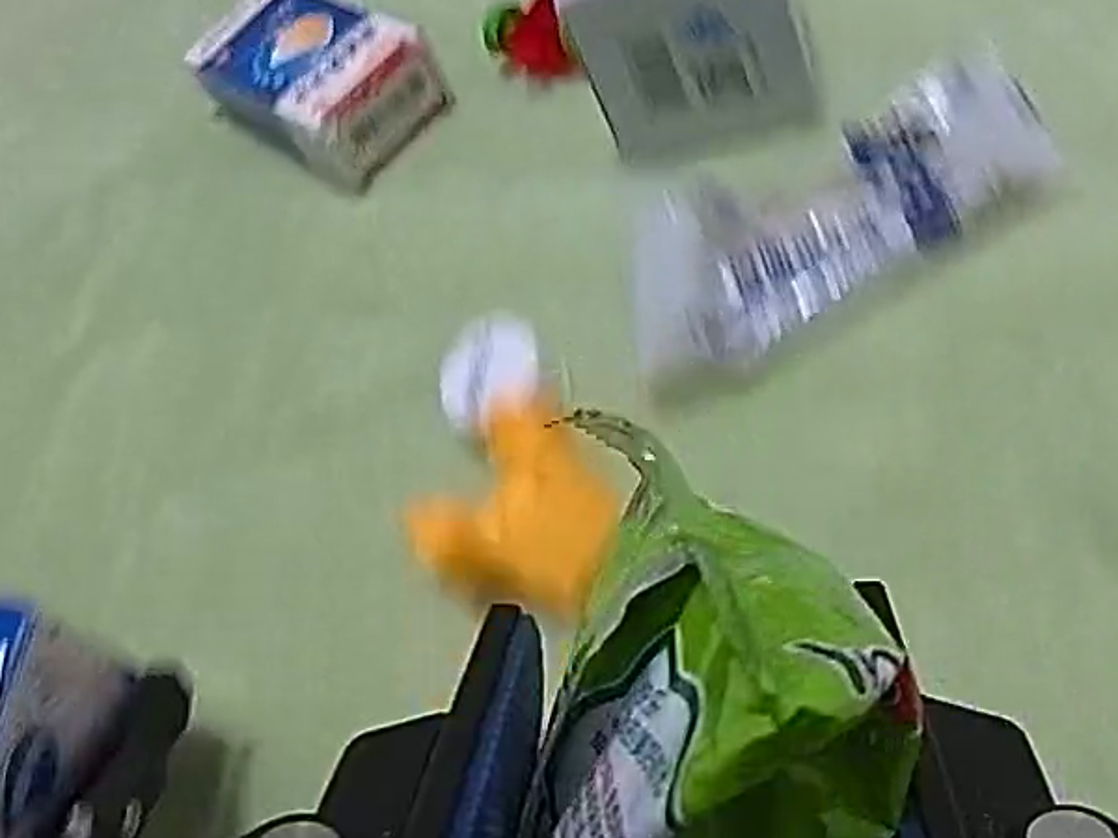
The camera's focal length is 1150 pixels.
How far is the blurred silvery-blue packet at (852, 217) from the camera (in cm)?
31.0
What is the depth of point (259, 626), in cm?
28.3
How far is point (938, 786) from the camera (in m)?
0.088
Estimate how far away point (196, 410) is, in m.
0.339
